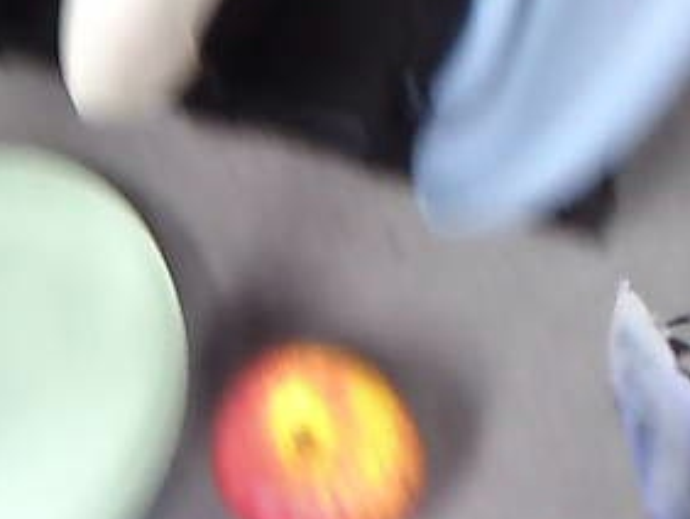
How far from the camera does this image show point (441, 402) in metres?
0.44

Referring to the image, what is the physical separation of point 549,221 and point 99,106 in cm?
18.3

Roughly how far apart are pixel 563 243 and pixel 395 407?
0.11 metres

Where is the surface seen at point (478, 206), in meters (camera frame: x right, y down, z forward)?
(0.042, -0.017, 0.353)

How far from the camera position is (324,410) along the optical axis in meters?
0.38

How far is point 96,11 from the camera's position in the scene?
1.120ft

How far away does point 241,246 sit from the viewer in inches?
18.72

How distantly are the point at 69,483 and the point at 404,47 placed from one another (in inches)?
9.10

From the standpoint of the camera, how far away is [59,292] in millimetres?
480

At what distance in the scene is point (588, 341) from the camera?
17.15 inches

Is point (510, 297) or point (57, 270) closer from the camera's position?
point (510, 297)

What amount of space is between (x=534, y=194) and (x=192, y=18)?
14.1cm

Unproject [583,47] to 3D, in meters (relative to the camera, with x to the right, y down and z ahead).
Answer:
(0.084, -0.075, 0.392)

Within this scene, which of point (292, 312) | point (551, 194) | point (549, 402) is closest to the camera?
point (551, 194)

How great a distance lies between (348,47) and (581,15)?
11.4cm

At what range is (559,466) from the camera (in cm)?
42.4

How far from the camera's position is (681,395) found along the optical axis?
0.388 feet

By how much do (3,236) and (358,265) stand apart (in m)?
0.16

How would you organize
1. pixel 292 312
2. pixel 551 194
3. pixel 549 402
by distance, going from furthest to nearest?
pixel 292 312
pixel 549 402
pixel 551 194

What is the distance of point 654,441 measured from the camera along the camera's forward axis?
0.12m

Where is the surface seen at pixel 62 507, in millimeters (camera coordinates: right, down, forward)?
(-113, 99, 448)

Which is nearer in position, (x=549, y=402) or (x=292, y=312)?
(x=549, y=402)
